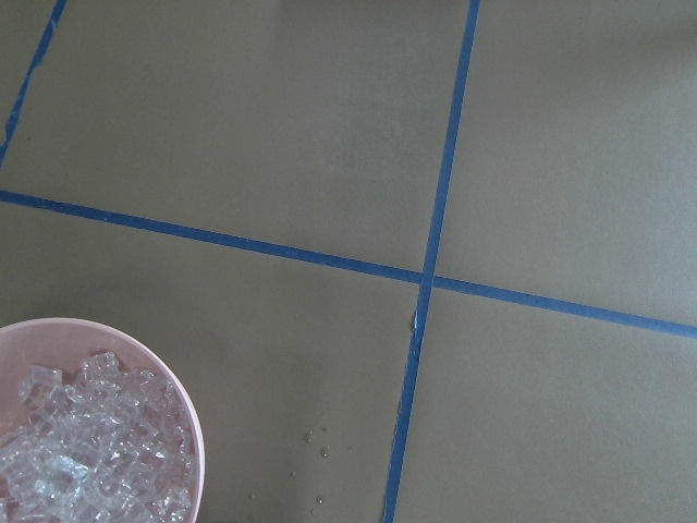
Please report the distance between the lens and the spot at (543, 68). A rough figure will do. 49 cm or so.
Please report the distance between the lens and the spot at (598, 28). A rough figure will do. 51 cm or so.
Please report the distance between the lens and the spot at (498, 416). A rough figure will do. 42 cm or so.
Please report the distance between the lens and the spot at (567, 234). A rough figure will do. 45 cm or so.
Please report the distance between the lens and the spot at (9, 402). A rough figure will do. 38 cm or so.
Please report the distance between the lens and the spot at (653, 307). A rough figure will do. 44 cm or so.
